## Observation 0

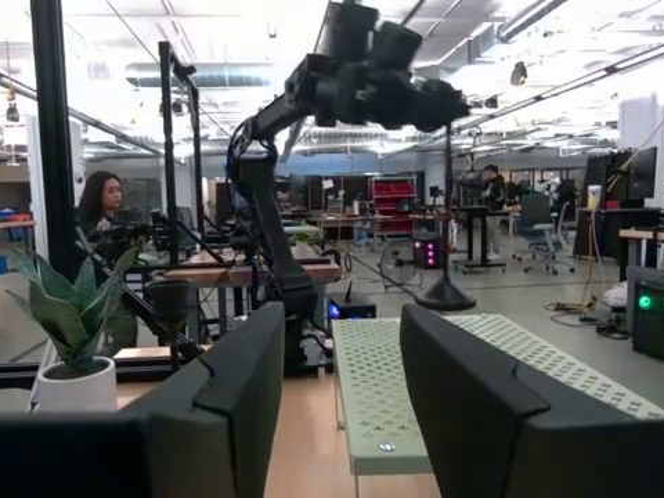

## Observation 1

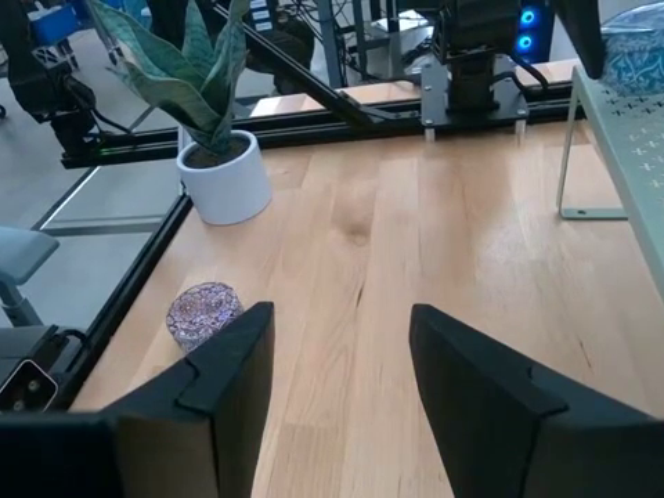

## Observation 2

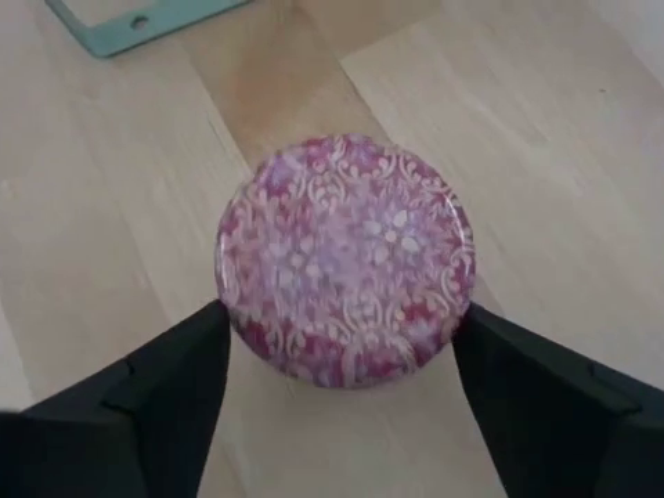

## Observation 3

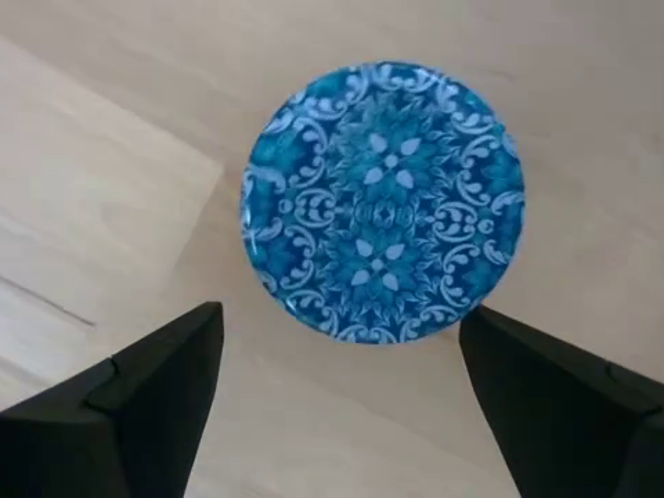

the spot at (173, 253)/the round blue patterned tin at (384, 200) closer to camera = round blue patterned tin at (384, 200)
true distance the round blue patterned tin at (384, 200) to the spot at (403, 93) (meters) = 0.02
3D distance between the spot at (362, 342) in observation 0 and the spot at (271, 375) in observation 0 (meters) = 0.41
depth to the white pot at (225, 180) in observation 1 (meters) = 0.48
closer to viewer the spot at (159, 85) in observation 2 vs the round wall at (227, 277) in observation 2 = round wall at (227, 277) in observation 2
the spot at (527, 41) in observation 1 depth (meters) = 2.31
